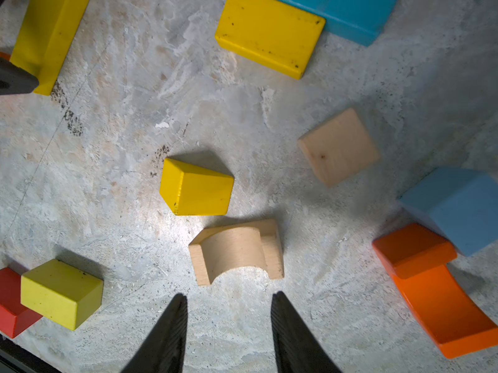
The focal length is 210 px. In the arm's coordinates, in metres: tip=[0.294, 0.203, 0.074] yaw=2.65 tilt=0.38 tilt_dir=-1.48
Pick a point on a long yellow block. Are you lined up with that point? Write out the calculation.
Long yellow block: pixel (265, 30)
Where the gripper would land: (241, 246)
Offset right in the image ≈ 0.013 m
Offset up in the image ≈ 0.131 m
Image right, in the arm's axes = (cos(yaw), sin(yaw)) = (cos(2.65), sin(2.65)) = (-0.882, 0.472)
Image up, in the arm's axes = (-sin(yaw), cos(yaw)) = (-0.472, -0.882)
Move = offset right · image right + offset up · image up = 0.013 · (-0.882, 0.472) + 0.131 · (-0.472, -0.882) = (-0.073, -0.109) m
New position = tip + move = (0.294, 0.203) + (-0.073, -0.109) = (0.221, 0.094) m
Length of the move = √((-0.073)² + (-0.109)²) = 0.131 m
Lined up (within 0.02 m)? 0.131 ≥ 0.02, so no
